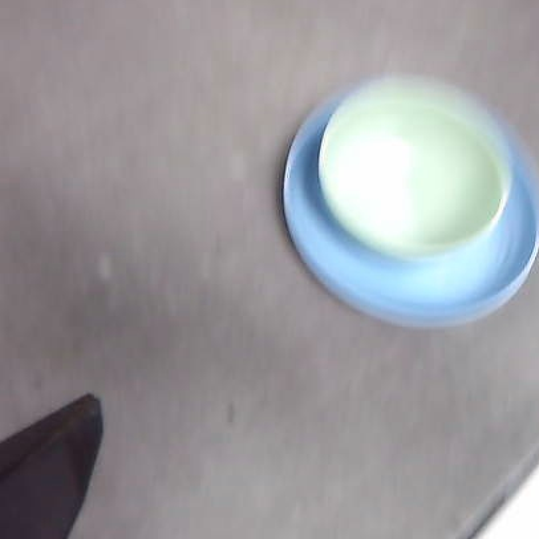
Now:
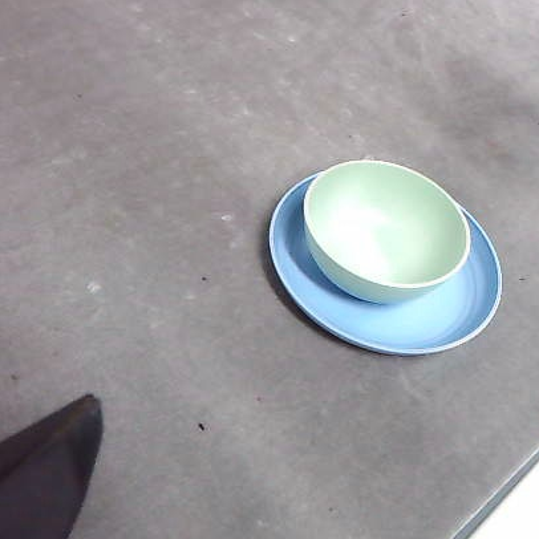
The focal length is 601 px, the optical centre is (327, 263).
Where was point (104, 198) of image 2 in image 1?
[108, 162]
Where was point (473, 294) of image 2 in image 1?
[510, 241]
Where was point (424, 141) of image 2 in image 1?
[454, 54]
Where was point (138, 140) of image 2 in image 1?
[138, 86]
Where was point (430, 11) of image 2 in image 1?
out of view
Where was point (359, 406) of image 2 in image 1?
[390, 377]
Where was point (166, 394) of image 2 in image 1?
[194, 380]
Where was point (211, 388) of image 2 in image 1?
[239, 369]
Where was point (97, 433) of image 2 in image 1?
on the gripper
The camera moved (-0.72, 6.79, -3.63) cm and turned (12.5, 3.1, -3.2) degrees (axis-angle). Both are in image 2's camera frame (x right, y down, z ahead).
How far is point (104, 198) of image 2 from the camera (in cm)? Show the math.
Same point in image 1: (108, 162)
Lens distortion: small
Without the rotation = (108, 162) rotated by (-12.5, -3.1, 3.2) degrees = (76, 280)
Parallax in y = 280 - 198 = 82 px
Pixels from centre = 280 - 263 = 17 px
Depth = (focal length * move down - pixels from centre * move ahead) / parallax = (601 * 6.79 - 17 * (-3.63)) / 82 = (4080.79 - (-61.71)) / 82 = 4142.5 / 82 = 50.5 cm
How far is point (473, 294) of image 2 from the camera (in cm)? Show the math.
Same point in image 1: (510, 241)
Lens distortion: small
Without the rotation = (510, 241) rotated by (-12.5, -3.1, 3.2) degrees = (475, 382)
Parallax in y = 382 - 294 = 88 px
Pixels from centre = 382 - 263 = 119 px
Depth = (focal length * move down - pixels from centre * move ahead) / parallax = (601 * 6.79 - 119 * (-3.63)) / 88 = (4080.79 - (-431.97)) / 88 = 4512.76 / 88 = 51.3 cm
